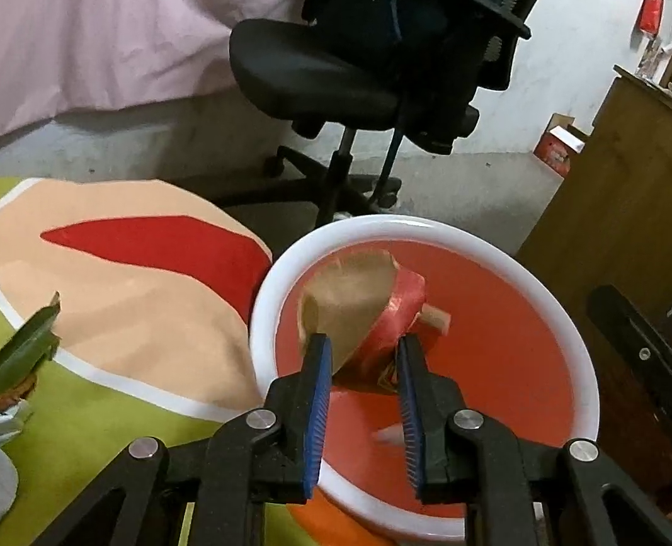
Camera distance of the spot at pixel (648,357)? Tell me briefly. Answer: In camera coordinates, the spot at pixel (648,357) has a depth of 10.7 cm.
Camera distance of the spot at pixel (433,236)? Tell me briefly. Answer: In camera coordinates, the spot at pixel (433,236) has a depth of 35.5 cm.
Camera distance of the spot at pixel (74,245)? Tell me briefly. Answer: In camera coordinates, the spot at pixel (74,245) has a depth of 18.4 cm.
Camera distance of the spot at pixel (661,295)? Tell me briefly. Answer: In camera coordinates, the spot at pixel (661,295) has a depth of 58.0 cm.
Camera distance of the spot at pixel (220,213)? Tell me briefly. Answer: In camera coordinates, the spot at pixel (220,213) has a depth of 28.7 cm.
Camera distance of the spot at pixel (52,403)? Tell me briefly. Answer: In camera coordinates, the spot at pixel (52,403) has a depth of 12.6 cm.
